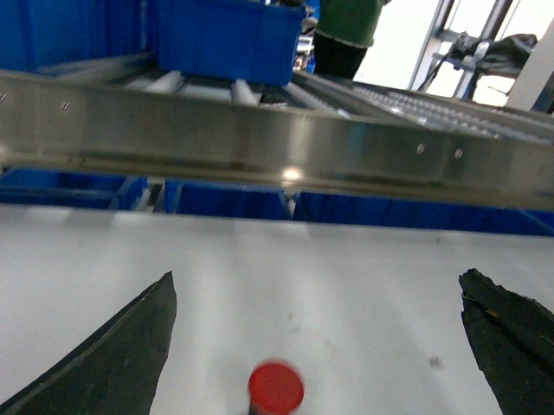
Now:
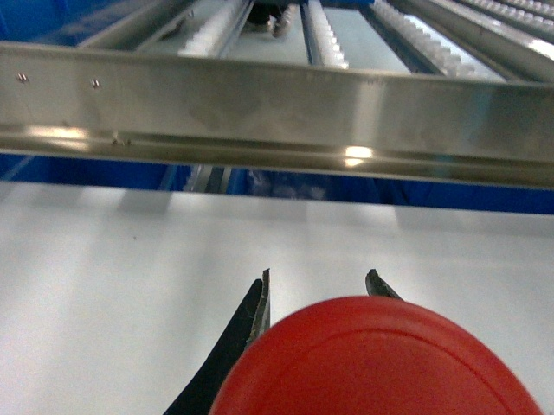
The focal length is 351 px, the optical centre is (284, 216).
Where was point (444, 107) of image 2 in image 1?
[327, 134]
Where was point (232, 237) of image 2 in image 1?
[169, 244]
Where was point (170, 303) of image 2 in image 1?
[112, 293]
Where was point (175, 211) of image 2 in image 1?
[117, 226]
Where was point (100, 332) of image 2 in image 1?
[44, 317]
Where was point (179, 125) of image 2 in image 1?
[129, 143]
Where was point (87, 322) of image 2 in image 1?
[31, 309]
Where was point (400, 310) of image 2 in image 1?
on the gripper
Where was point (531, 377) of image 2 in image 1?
[409, 332]
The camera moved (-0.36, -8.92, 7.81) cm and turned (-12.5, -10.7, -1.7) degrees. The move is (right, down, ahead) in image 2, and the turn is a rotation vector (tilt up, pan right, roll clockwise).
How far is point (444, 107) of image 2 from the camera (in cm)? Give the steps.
In image 1: (327, 134)
Lens distortion: small
Corrected for the turn = (327, 134) rotated by (12.5, 10.7, 1.7) degrees = (407, 44)
Parallax in y = 44 - 107 = -63 px
Pixels from centre = 44 - 216 = -172 px
Depth = (focal length · move down - pixels from centre · move ahead) / parallax = (351 · (-8.92) - (-172) · 7.81) / (-63) = (-3130.92 - (-1343.32)) / (-63) = -1787.6 / (-63) = 28.4 cm
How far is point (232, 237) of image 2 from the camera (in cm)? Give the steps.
In image 1: (169, 244)
Lens distortion: small
Corrected for the turn = (169, 244) rotated by (12.5, 10.7, 1.7) degrees = (238, 165)
Parallax in y = 165 - 237 = -72 px
Pixels from centre = 165 - 216 = -51 px
Depth = (focal length · move down - pixels from centre · move ahead) / parallax = (351 · (-8.92) - (-51) · 7.81) / (-72) = (-3130.92 - (-398.31)) / (-72) = -2732.61 / (-72) = 38.0 cm
